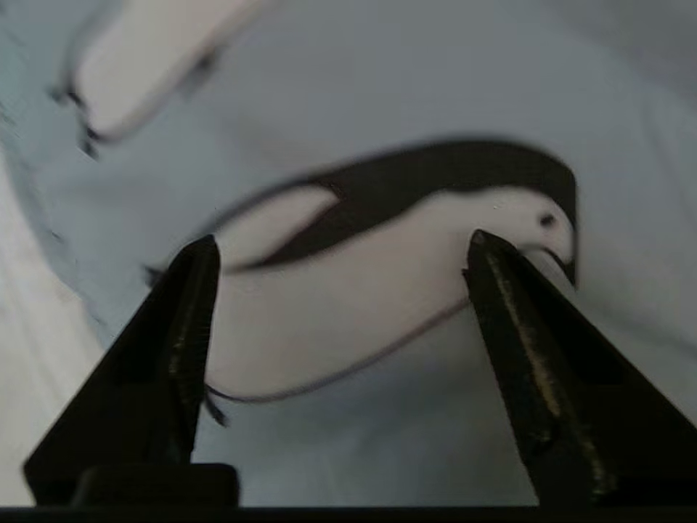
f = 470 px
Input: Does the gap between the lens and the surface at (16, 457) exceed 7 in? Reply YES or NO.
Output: YES.
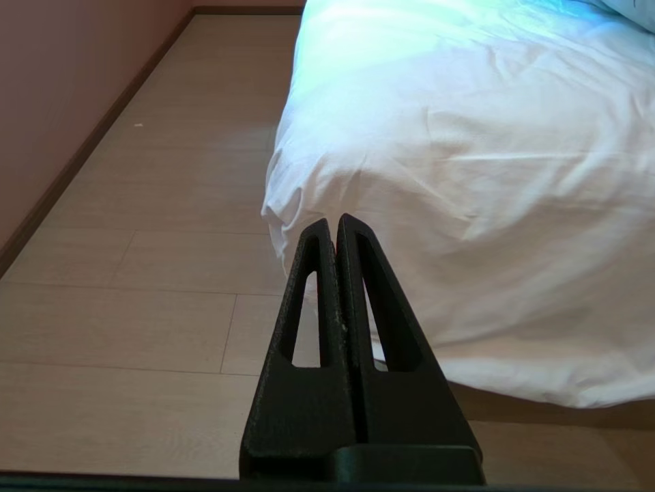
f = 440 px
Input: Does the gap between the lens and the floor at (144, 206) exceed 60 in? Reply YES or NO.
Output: NO.
